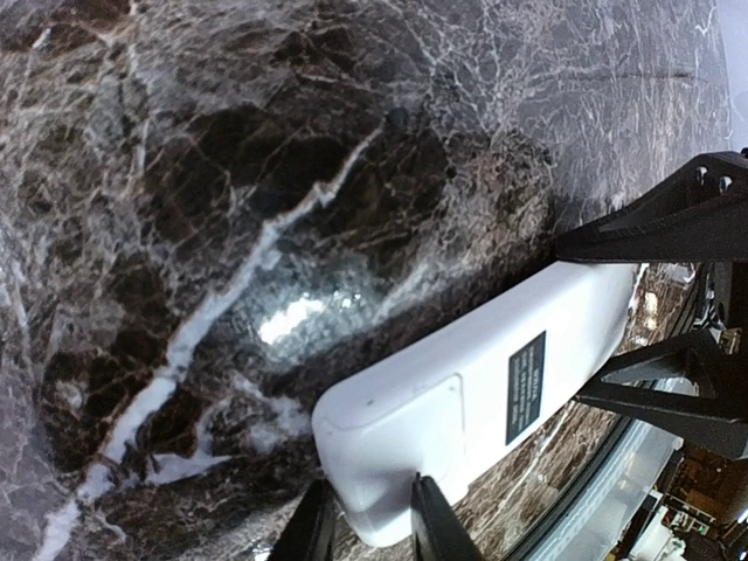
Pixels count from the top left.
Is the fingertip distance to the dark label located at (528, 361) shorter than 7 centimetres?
Yes.
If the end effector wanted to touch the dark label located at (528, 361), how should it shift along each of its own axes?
4.3 centimetres to the right, 2.4 centimetres up, 2.4 centimetres forward.
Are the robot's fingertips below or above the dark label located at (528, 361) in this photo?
Below.
